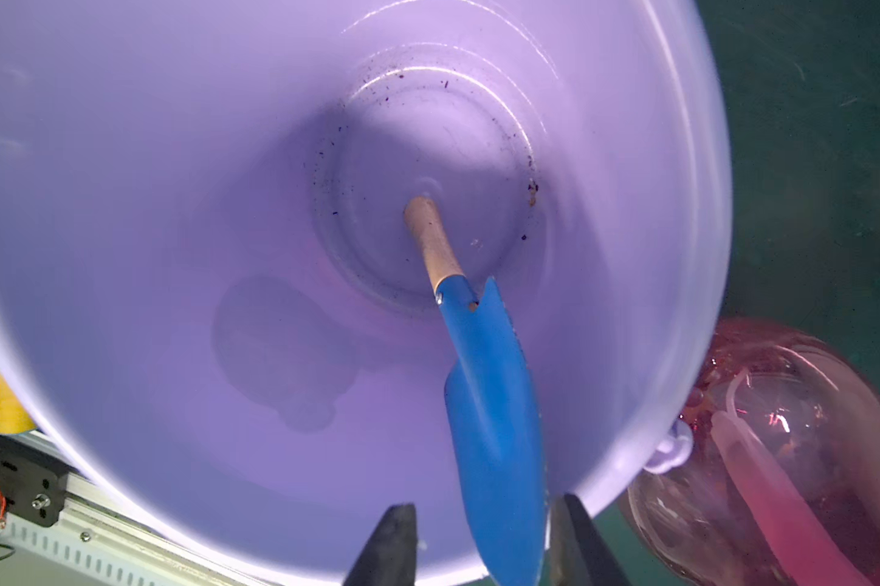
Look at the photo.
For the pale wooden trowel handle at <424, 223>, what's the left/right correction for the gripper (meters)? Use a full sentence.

For the fingers to line up with the pale wooden trowel handle at <424, 223>, the hand should shift 0.025 meters to the left.

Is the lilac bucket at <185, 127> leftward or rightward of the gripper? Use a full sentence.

Aligning the TCP with the lilac bucket at <185, 127> requires a shift to the left.

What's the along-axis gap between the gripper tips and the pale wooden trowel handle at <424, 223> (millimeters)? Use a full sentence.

The remaining forward travel before the fingers are even with the pale wooden trowel handle at <424, 223> is 173 millimeters.

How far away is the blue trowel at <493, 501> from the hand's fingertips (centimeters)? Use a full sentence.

The gap between the jaw tips and the blue trowel at <493, 501> is about 2.9 centimeters.

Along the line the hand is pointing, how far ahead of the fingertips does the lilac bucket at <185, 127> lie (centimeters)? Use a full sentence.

Along where the gripper points, the separation between its tips and the lilac bucket at <185, 127> is 10.6 centimeters.

